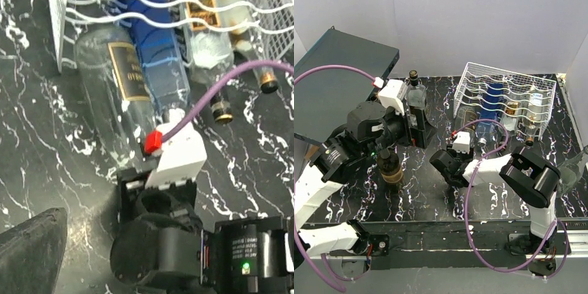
Q: Would you say the surface at x=138, y=4 lies more than 20 cm from where the camera is? Yes or no?
A: Yes
Q: Q: distance between the surface at x=222, y=97 and the surface at x=138, y=4? Reply in plain English.
A: The distance is about 18.6 cm.
Q: What is the Euclidean distance between the surface at x=129, y=9 and the surface at x=68, y=119? Reply in plain English.
A: About 19.3 cm, straight-line.
